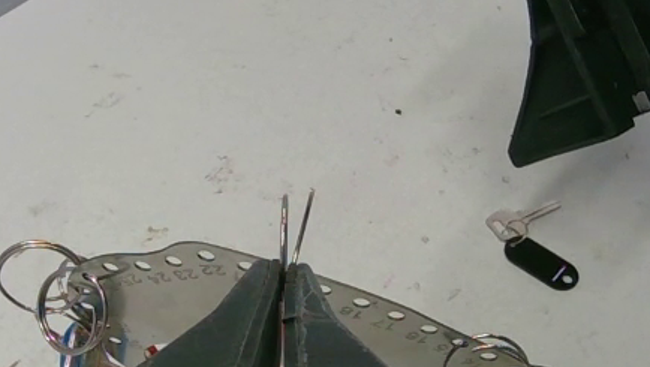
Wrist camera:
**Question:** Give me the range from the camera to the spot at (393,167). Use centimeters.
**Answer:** About 47.7 cm

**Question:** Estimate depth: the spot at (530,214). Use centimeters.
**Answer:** About 43.8 cm

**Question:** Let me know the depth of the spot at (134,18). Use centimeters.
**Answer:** About 63.6 cm

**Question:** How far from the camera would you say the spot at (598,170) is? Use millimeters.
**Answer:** About 460 mm

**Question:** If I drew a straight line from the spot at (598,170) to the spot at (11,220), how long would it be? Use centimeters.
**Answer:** About 42.6 cm

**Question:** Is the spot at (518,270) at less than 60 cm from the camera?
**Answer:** Yes

